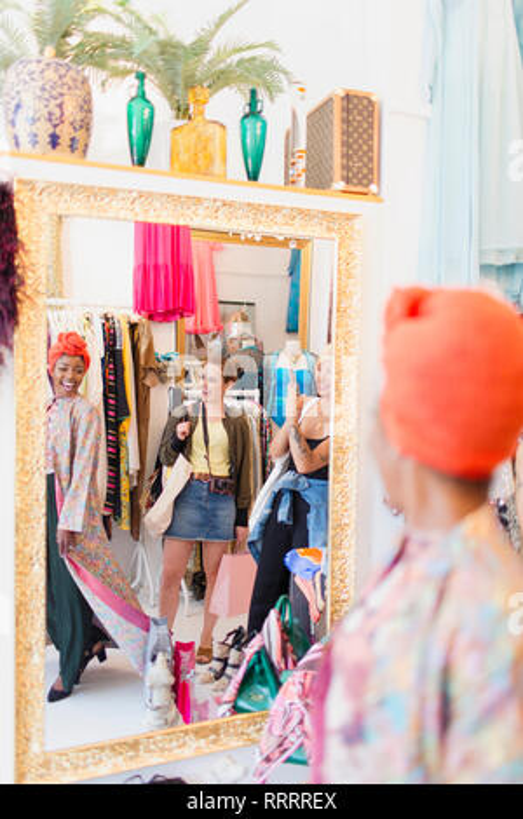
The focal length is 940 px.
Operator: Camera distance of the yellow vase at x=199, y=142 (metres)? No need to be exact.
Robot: 3.0 meters
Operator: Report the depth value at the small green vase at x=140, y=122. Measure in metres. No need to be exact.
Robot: 3.0 meters
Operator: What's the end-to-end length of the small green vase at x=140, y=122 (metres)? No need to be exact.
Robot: 0.3 meters
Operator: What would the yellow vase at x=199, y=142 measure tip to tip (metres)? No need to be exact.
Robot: 0.3 meters
